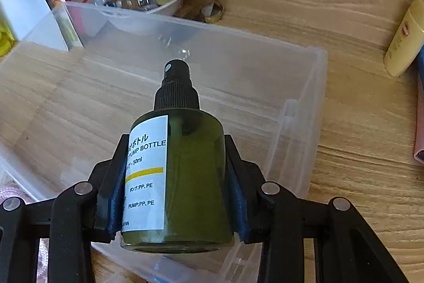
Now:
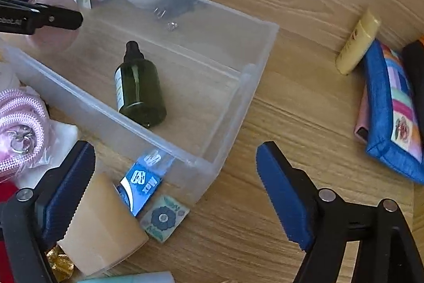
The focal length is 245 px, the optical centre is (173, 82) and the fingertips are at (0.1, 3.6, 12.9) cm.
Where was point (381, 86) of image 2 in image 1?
out of view
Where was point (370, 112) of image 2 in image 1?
out of view
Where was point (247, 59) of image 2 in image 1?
[287, 95]
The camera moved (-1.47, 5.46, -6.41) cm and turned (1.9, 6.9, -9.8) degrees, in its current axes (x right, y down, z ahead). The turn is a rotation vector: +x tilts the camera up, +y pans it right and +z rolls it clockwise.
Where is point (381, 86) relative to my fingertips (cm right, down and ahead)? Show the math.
In image 1: out of view, so can't triangulate
Depth ≈ 20.6 cm
Right of the camera ≈ 23.8 cm
Down from the camera ≈ 0.5 cm
Offset = (right, down, depth) - fingertips = (23.8, 0.5, 20.6) - (0.1, 3.6, 12.9) = (23.7, -3.1, 7.7) cm
Would the fingertips close on that exact spot? no
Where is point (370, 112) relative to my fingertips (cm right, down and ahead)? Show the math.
In image 1: out of view, so can't triangulate
Depth ≈ 20.6 cm
Right of the camera ≈ 21.8 cm
Down from the camera ≈ 3.3 cm
Offset = (right, down, depth) - fingertips = (21.8, 3.3, 20.6) - (0.1, 3.6, 12.9) = (21.7, -0.3, 7.7) cm
Would the fingertips close on that exact spot? no
